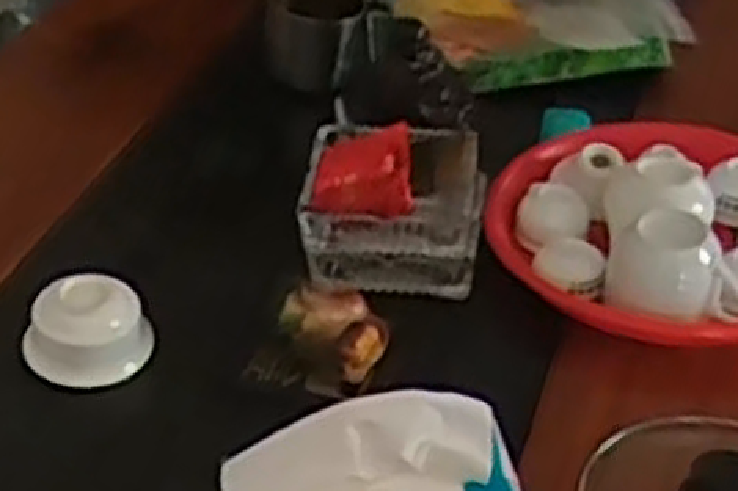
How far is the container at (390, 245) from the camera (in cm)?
88.9
